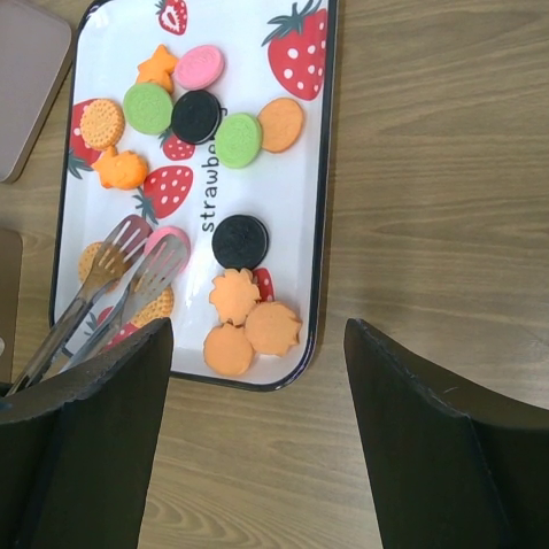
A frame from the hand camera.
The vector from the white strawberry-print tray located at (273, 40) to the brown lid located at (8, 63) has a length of 33.5 centimetres.
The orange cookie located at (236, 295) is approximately 3.8 centimetres in width.
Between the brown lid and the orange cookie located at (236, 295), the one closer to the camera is the orange cookie.
